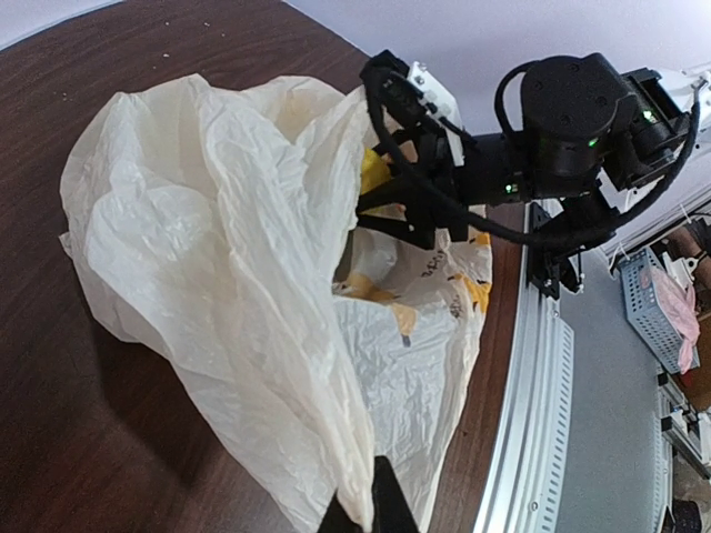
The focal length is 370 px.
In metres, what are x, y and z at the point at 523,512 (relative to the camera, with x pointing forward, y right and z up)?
(0.308, 0.162, -0.240)

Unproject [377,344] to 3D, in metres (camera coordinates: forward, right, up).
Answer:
(0.176, 0.006, -0.032)

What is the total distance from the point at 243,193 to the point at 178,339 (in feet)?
0.214

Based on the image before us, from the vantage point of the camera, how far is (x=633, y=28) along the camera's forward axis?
417 mm

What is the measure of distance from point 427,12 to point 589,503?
2.630 feet

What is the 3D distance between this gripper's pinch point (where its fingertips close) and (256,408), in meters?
0.062

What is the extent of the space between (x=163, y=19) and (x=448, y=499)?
650mm

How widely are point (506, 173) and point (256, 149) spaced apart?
0.177 meters

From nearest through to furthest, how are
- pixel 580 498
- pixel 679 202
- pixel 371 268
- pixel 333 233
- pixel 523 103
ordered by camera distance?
pixel 333 233 < pixel 523 103 < pixel 371 268 < pixel 580 498 < pixel 679 202

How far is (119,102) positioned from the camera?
17.5 centimetres

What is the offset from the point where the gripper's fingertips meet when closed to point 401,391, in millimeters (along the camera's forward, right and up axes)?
(79, 16, -1)

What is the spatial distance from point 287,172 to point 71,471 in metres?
0.219

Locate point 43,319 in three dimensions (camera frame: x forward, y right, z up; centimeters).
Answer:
(18.7, -21.7, -2.8)

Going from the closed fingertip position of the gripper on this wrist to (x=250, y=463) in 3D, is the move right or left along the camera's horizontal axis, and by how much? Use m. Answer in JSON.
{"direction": "left", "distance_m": 0.049}

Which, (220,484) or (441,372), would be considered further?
(220,484)

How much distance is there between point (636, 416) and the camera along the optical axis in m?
0.511

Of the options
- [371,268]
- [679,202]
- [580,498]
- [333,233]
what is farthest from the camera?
[679,202]

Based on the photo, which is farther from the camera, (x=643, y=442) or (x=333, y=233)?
(x=643, y=442)

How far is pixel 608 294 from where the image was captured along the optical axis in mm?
643

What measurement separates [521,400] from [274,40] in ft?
1.914

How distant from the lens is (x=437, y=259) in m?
0.309

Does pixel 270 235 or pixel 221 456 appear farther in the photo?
pixel 221 456

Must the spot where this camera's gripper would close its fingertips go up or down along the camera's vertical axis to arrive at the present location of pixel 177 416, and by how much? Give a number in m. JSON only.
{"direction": "down", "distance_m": 0.038}

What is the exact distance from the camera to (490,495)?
30.1cm

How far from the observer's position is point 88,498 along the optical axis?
6.18 inches

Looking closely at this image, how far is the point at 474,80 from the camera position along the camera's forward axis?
601mm

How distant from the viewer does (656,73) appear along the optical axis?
0.665 ft
